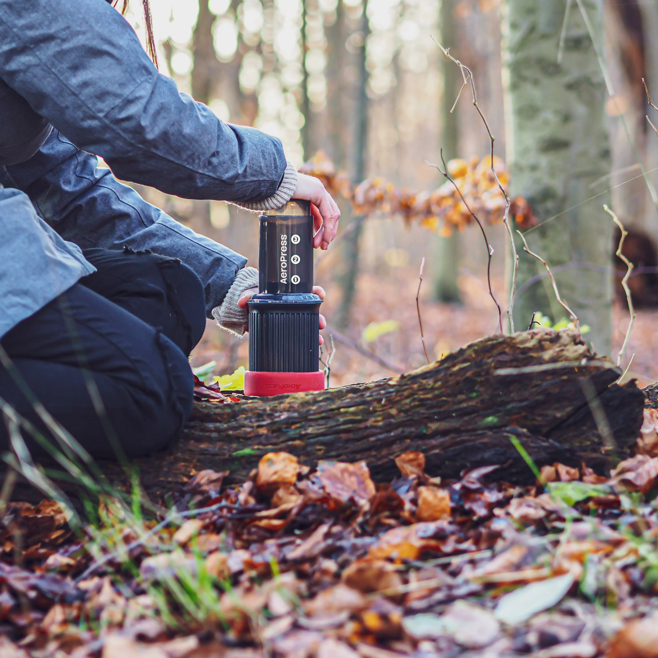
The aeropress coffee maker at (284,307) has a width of 0.09 meters.
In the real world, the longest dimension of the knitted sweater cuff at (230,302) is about 0.09 meters.
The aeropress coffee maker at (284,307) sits 1.21 meters from the camera.
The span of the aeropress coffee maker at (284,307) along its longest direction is 0.23 meters.
